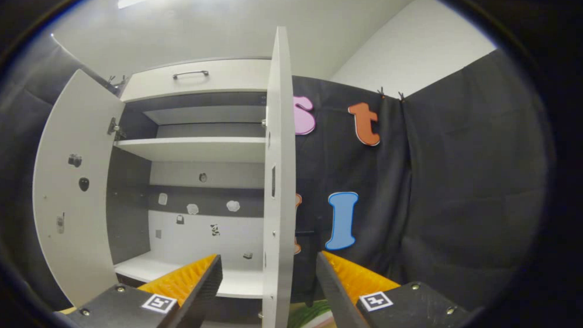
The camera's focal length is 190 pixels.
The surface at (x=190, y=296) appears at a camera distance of 7 centimetres.
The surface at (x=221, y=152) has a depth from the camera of 53 centimetres.
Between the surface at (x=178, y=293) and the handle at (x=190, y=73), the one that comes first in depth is the surface at (x=178, y=293).
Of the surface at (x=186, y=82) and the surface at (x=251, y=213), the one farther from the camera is the surface at (x=251, y=213).
